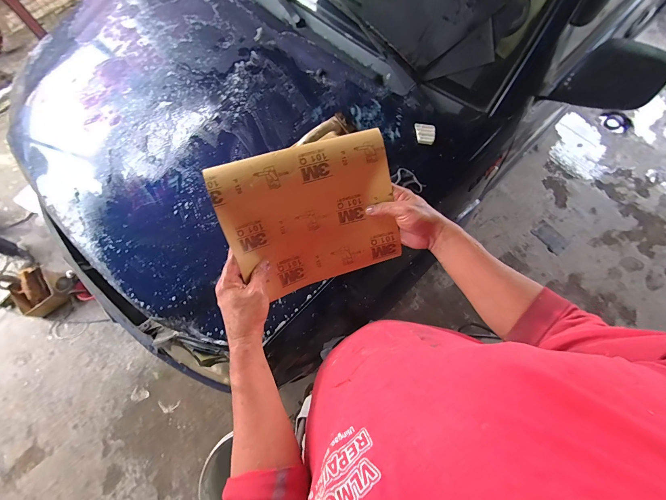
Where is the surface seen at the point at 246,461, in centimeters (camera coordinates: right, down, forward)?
(-10.1, 24.8, 35.4)

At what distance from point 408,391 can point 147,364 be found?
221.2 cm

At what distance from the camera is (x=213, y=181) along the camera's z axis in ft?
1.47

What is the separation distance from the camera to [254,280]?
457 millimetres

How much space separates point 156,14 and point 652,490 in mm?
1626

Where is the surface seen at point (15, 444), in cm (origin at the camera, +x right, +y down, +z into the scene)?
(-192.1, 117.2, 182.7)

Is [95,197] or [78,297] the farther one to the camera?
[78,297]

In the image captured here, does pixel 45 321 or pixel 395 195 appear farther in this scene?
pixel 45 321

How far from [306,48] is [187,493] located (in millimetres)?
2291

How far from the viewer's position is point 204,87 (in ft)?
3.27

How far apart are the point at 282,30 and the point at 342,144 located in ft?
2.80

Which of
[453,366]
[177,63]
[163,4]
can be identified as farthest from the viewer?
[163,4]

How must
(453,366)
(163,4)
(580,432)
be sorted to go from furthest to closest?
(163,4), (453,366), (580,432)

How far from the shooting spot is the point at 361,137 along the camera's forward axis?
47.6 centimetres

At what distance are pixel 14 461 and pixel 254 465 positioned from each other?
2517 mm

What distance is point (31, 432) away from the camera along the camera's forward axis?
1.85 metres

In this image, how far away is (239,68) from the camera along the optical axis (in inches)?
39.54

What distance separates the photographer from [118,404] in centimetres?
189.4

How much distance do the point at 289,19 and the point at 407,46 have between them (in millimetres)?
475

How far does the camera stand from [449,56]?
3.045ft

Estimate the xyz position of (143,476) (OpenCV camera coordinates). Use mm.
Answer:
(-1093, 1305, 1744)

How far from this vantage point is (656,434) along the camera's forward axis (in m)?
0.17

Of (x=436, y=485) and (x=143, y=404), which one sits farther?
(x=143, y=404)
